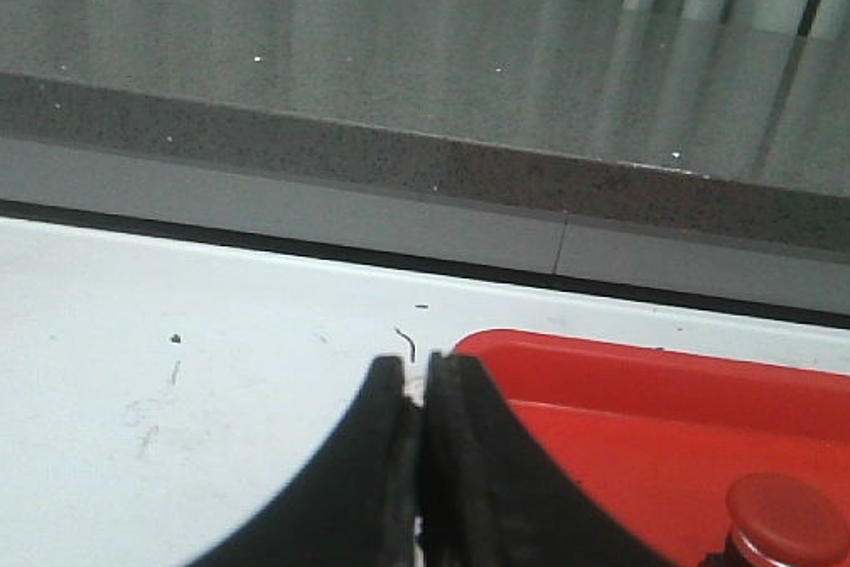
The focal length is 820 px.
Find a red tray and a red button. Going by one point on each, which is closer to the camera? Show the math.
Red tray: pixel (655, 431), depth ~ 42.8 cm
Red button: pixel (790, 532), depth ~ 26.3 cm
Compare the depths: 26.3 < 42.8
Answer: red button
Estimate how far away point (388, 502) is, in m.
0.082
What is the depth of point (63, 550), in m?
0.311
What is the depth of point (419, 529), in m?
0.103
